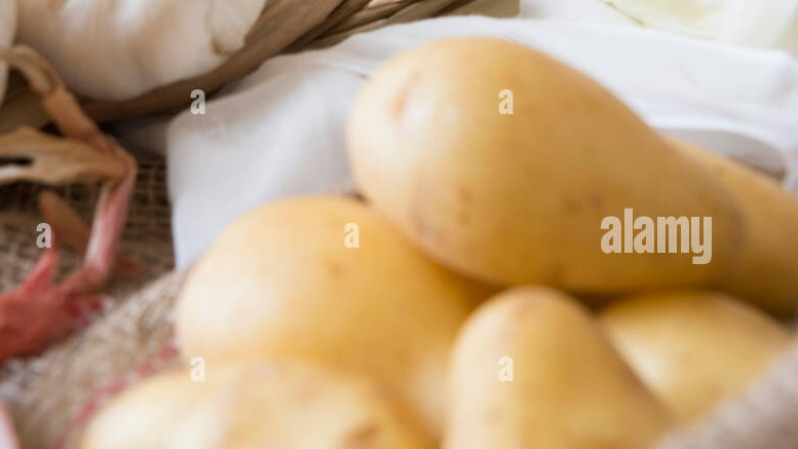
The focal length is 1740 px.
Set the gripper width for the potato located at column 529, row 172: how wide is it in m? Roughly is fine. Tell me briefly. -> About 0.04 m across.
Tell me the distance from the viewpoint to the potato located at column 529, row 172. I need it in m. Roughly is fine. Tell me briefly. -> Roughly 0.31 m from the viewpoint.
